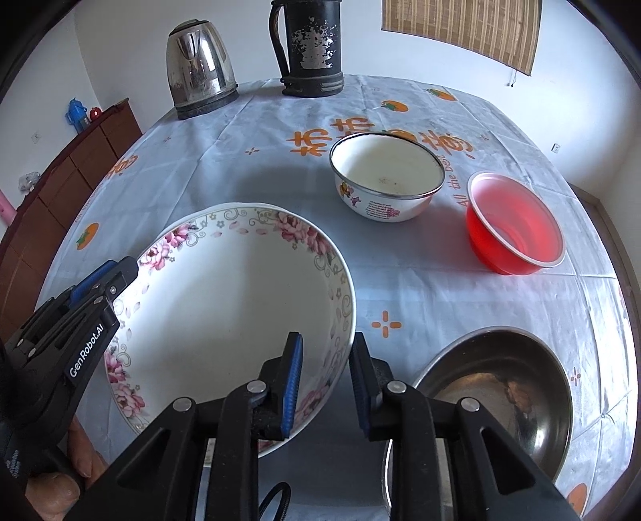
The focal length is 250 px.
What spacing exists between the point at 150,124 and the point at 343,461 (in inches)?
104.12

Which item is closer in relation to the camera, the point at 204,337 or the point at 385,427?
the point at 385,427

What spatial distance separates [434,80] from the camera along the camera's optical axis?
1.125 meters

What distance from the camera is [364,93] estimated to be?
16.38 inches

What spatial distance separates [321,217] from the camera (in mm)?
226

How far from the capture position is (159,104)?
138.8 cm

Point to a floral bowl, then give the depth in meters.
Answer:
(224, 305), 0.172 meters

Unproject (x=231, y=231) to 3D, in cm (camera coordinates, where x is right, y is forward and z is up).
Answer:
(-7.2, 18.3, 3.5)

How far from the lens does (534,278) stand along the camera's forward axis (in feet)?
0.608

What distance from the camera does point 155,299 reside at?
161 millimetres

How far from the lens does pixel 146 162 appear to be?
326 millimetres

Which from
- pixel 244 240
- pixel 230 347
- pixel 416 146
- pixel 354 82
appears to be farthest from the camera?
pixel 354 82

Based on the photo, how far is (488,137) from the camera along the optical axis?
13.16 inches

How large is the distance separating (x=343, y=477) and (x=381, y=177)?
279 millimetres

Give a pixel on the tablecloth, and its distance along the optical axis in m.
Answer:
(461,288), 0.185 m

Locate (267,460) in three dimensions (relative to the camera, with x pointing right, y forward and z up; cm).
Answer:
(-3.7, 12.6, -12.2)

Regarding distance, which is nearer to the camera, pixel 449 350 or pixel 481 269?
pixel 449 350

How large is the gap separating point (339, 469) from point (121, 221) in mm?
372

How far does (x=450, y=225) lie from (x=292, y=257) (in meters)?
0.162
